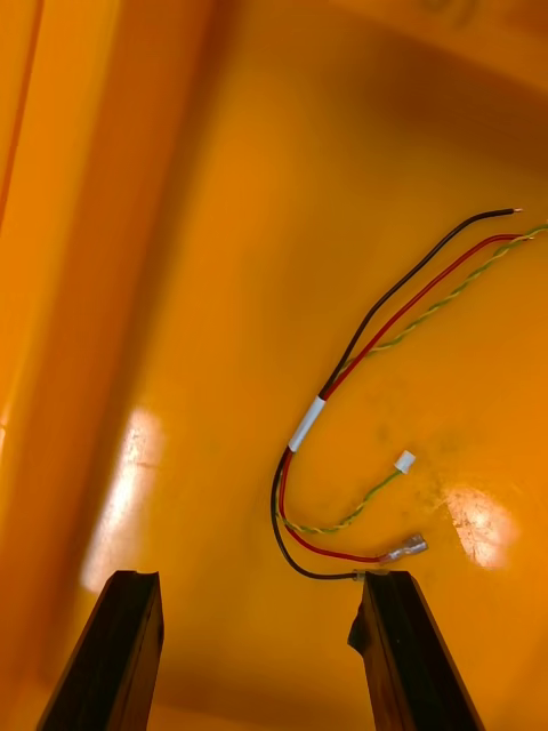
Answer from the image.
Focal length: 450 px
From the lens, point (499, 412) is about nineteen centimetres away.
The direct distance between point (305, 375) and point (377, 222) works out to six centimetres.
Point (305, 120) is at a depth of sixteen centimetres.
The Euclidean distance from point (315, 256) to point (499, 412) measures ten centimetres.
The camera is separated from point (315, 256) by seventeen centimetres.
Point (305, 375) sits eighteen centimetres from the camera.
